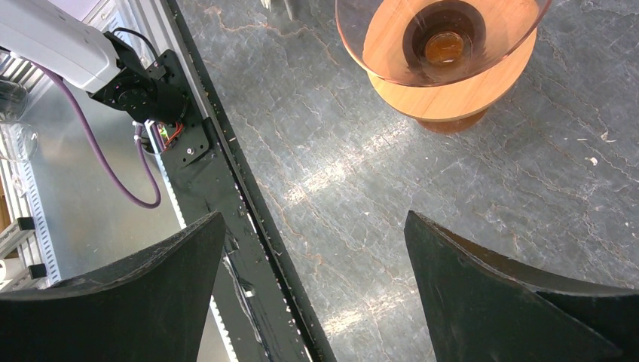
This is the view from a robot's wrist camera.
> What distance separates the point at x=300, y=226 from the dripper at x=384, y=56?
25.4 centimeters
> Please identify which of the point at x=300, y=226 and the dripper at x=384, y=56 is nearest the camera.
the dripper at x=384, y=56
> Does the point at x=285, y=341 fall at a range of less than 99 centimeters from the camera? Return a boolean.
true
